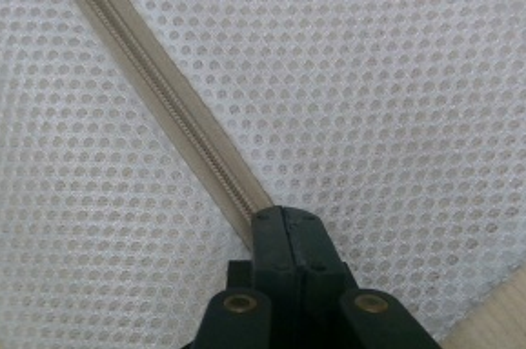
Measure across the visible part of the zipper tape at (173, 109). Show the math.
Real span ≈ 1.4 cm
Opposite edges: (161, 124), (200, 97)
Span in the image = √((200 − 161)² + (124 − 97)²) = 47 px
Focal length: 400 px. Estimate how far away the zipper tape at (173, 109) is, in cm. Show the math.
Distance = focal length × real span ÷ span in the image = 400 × 1.4 ÷ 47 = 11.9 cm
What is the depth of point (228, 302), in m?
0.069
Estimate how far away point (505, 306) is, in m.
0.104
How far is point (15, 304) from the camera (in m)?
0.120
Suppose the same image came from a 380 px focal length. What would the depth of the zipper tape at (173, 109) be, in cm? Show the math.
Distance = focal length × real span ÷ span in the image = 380 × 1.4 ÷ 47 = 11.3 cm
